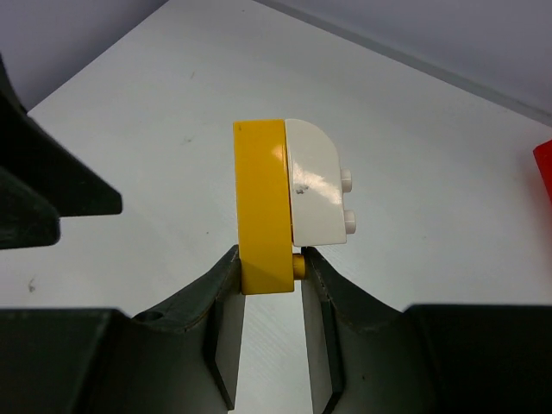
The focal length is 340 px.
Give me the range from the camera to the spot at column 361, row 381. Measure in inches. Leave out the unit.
2.0

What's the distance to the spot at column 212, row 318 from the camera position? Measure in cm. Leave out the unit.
7.5

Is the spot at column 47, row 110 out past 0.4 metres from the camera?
yes

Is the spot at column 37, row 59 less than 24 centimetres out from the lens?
no

